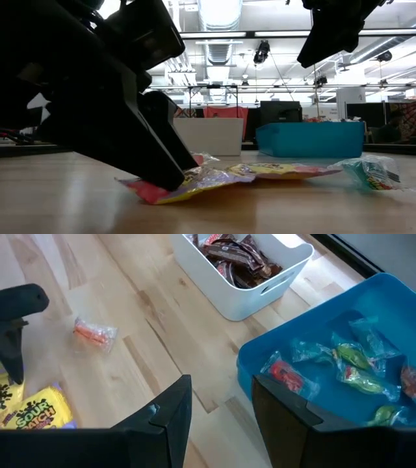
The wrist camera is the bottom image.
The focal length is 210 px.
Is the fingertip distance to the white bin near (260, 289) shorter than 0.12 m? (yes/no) No
